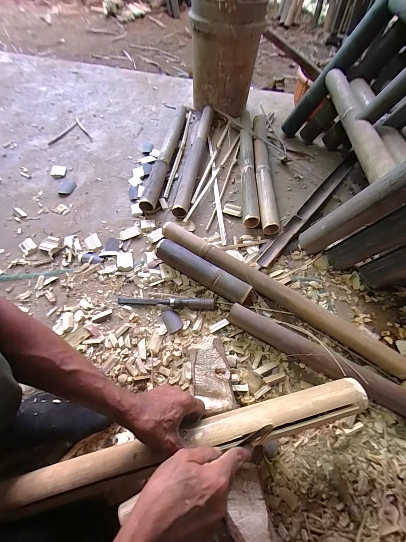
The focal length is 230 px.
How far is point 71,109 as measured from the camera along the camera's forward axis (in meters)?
1.03

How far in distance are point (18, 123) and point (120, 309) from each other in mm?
987

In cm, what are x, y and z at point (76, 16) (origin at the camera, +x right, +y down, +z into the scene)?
(-92.8, -187.1, 169.8)

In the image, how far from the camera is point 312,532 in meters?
0.39

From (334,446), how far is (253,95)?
58.82 inches

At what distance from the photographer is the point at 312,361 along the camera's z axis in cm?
48.4

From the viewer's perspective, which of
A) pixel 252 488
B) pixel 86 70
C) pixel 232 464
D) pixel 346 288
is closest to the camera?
pixel 232 464

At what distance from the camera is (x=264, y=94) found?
1.25 metres

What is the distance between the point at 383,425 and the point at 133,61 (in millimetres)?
2349

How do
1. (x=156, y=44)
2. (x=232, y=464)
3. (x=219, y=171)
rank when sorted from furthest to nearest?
1. (x=156, y=44)
2. (x=219, y=171)
3. (x=232, y=464)

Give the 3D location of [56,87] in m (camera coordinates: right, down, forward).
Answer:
(-0.693, -0.864, 1.092)

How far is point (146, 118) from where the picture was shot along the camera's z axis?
1031 mm

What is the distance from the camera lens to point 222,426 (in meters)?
0.38

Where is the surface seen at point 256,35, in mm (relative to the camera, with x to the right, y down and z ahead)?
(196, -859, 843)

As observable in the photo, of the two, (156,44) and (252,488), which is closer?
(252,488)

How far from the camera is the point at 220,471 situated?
275 millimetres

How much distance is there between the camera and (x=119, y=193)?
0.79 meters

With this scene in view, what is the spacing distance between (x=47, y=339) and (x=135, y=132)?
3.125 ft

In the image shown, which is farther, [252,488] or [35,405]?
[35,405]

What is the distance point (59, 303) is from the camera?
57.0cm

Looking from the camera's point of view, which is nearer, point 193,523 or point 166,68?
point 193,523

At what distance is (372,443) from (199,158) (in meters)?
0.92

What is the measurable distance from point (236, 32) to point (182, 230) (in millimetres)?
763
